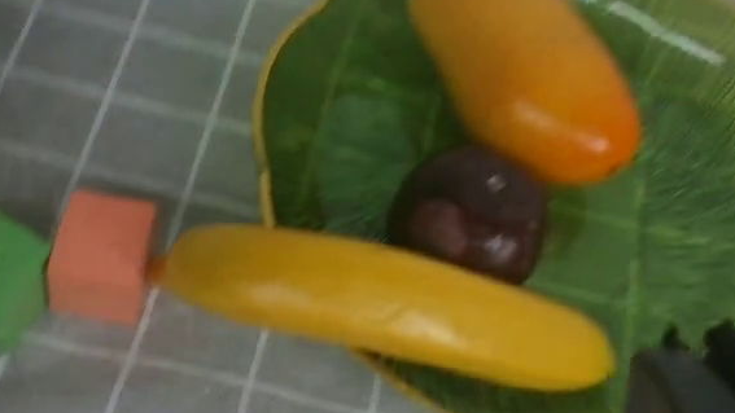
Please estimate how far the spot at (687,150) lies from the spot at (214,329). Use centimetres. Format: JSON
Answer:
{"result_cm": 23.4}
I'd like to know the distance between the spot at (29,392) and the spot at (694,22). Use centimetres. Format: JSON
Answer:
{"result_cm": 34.7}
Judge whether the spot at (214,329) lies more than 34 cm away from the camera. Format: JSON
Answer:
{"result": true}
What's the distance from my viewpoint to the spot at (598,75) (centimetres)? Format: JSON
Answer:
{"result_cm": 51.5}
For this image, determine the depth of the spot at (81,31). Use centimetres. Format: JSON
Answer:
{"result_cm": 57.4}
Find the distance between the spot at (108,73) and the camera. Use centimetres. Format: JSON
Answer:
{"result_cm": 56.1}
